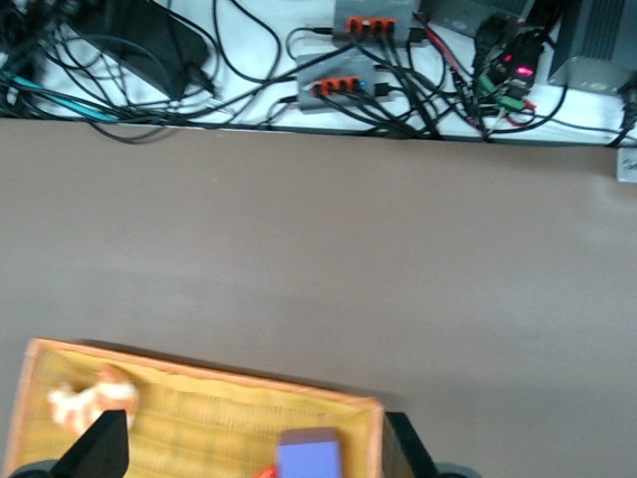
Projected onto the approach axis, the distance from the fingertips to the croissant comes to 31.9 centimeters.
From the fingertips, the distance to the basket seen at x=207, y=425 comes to 38.2 centimeters.
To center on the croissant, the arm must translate left.
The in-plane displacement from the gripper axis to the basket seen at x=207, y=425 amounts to 8.0 centimeters to the left and 15.1 centimeters down.
